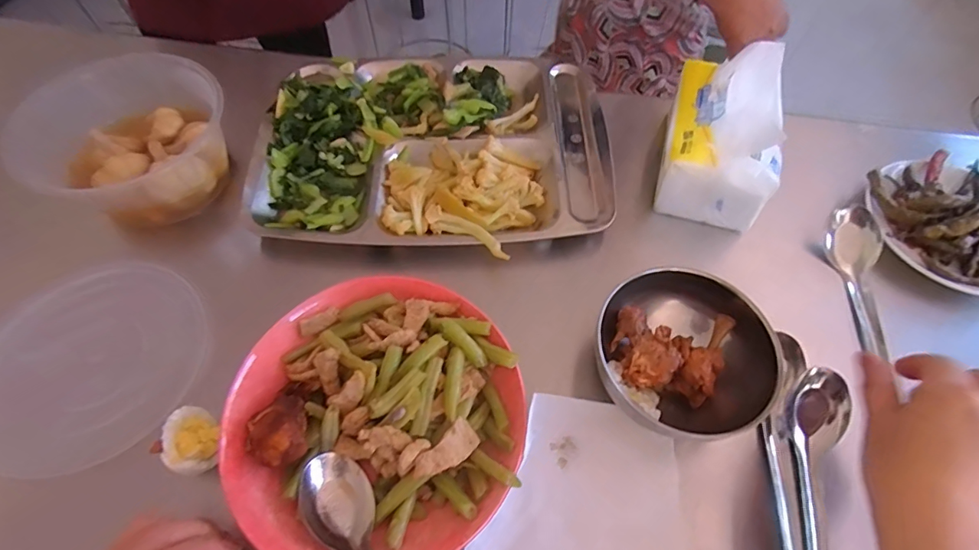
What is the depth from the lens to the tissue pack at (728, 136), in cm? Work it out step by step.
Opposite edges: (758, 41), (723, 228)
Actual size across the view: about 17.8 cm
Size in pixels = sqrt((758 - 723)^2 + (228 - 41)^2) = 190 px
Focal length: about 470 px
Depth = focal length * actual size / size in pixels = 470 * 17.8 / 190 = 44.0 cm
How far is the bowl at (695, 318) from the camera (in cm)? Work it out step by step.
Opposite edges: (594, 357), (784, 357)
Actual size across the view: about 14.5 cm
Size in pixels = 784 - 594 = 190 px
Depth = focal length * actual size / size in pixels = 470 * 14.5 / 190 = 35.9 cm
